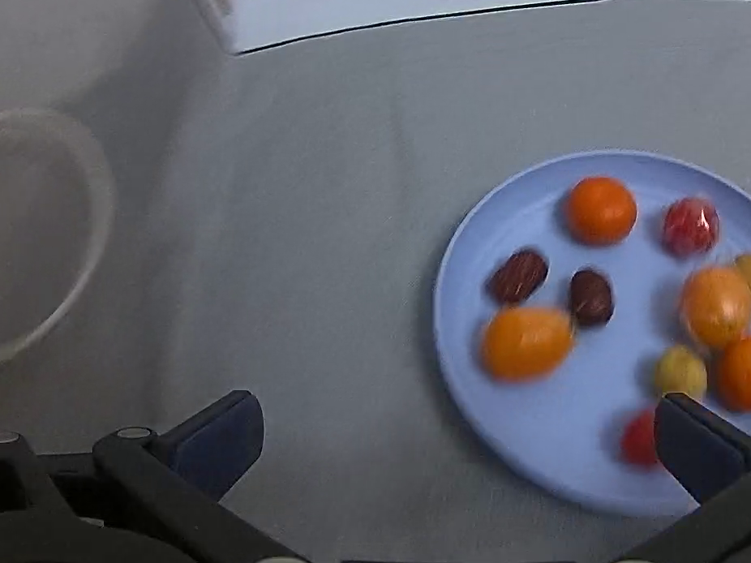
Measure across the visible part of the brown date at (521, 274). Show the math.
Real size ≈ 3.2 cm
Edges: (496, 300), (541, 255)
Size in pixels = √((541 - 496)² + (300 - 255)²) = 64 px
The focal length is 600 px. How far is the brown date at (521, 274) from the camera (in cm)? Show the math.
Distance = focal length · real size / size in pixels = 600 · 3.2 / 64 = 30.0 cm
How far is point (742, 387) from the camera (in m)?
0.25
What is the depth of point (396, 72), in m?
0.42
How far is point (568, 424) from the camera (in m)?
0.26
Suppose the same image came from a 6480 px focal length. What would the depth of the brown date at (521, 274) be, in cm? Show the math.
Distance = focal length · real size / size in pixels = 6480 · 3.2 / 64 = 324.0 cm
